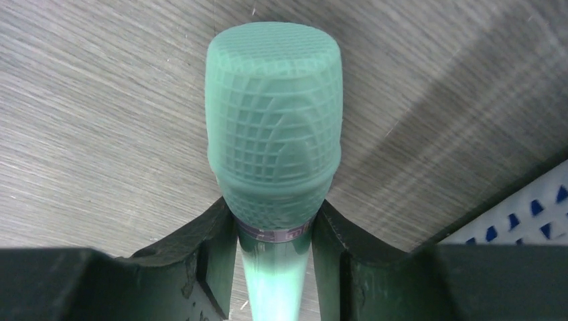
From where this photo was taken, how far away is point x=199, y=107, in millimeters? approximately 117mm
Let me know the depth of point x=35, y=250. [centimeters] approximately 3.4cm
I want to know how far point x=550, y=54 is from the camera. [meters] approximately 0.104m
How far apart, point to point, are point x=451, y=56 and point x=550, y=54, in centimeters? approximately 3.6cm
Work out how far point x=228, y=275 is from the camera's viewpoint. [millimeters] approximately 114mm
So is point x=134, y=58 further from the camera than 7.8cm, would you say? yes
